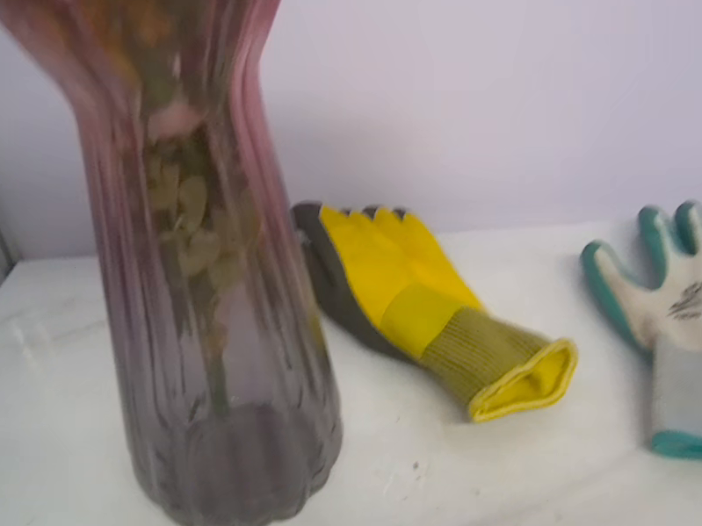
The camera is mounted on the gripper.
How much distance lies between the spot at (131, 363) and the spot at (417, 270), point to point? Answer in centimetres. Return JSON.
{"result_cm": 22.3}

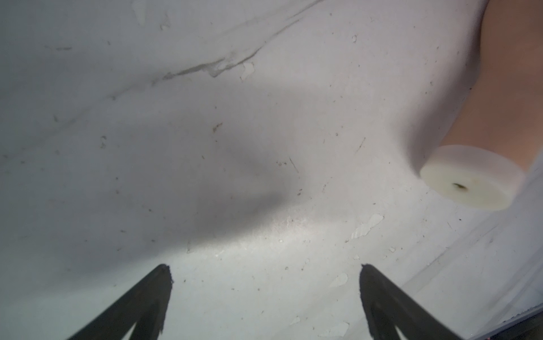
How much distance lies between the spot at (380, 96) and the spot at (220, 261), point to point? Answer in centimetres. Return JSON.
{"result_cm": 15.7}

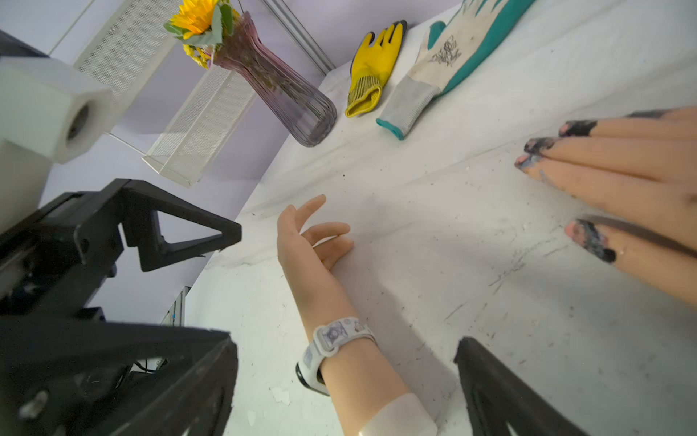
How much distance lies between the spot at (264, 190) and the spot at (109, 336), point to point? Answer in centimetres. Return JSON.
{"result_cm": 53.5}

